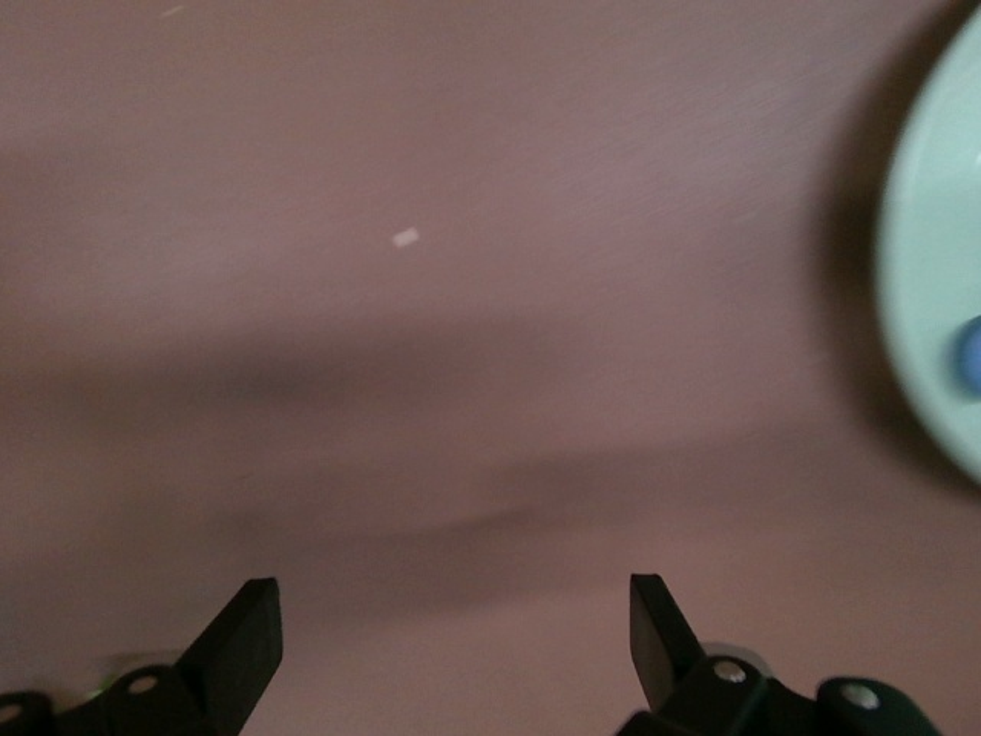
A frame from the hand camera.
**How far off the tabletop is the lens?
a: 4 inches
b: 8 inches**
b

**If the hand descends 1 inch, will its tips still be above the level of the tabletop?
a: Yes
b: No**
a

